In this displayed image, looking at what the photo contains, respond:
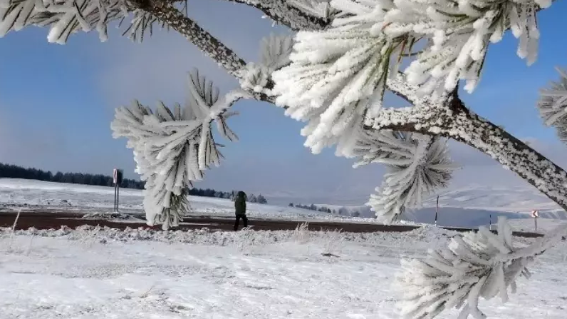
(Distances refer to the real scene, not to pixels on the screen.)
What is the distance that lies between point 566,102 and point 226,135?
1.26 meters

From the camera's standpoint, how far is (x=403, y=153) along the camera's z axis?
1.98 metres

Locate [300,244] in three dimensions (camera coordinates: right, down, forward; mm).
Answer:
(394, 2033, 11998)

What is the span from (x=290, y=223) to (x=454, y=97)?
19474 mm

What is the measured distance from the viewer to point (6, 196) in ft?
97.6

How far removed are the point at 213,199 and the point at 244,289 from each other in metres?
38.8

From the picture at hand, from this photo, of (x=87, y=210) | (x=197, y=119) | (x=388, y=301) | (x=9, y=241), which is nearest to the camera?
(x=197, y=119)

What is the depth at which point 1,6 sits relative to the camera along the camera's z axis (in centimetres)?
107

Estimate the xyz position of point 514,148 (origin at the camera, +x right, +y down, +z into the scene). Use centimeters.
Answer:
(50, -2, 111)

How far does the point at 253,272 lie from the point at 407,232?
1264 centimetres

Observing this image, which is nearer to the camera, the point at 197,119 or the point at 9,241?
the point at 197,119

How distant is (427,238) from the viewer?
17.5 metres

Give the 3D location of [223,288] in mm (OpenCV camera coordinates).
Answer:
(-826, 1764, 6798)

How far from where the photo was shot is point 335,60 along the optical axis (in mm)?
774

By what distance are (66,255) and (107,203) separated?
73.5 feet

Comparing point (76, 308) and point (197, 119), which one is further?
point (76, 308)

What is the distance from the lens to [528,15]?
2.40ft

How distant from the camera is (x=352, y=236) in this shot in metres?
15.4

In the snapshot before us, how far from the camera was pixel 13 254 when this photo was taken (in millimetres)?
8099

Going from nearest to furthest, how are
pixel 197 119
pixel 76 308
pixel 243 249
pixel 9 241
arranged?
pixel 197 119, pixel 76 308, pixel 9 241, pixel 243 249

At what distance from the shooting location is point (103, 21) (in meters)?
1.37

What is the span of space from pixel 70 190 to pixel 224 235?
2792 centimetres

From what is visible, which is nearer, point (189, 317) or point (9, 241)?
point (189, 317)
